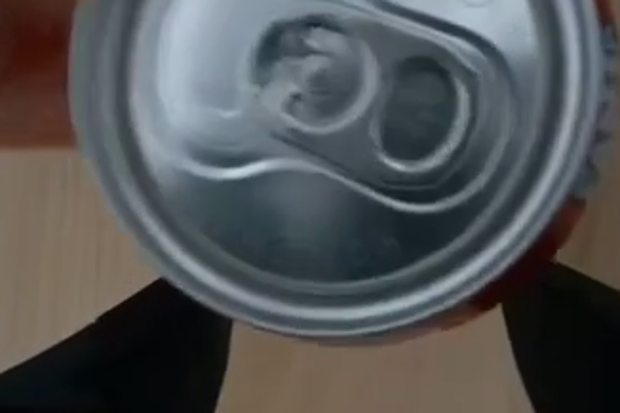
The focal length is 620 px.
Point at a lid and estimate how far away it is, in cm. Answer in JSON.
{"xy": [337, 69], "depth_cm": 7.6}
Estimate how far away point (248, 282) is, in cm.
7.5
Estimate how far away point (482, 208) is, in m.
0.073
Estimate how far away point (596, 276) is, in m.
0.209
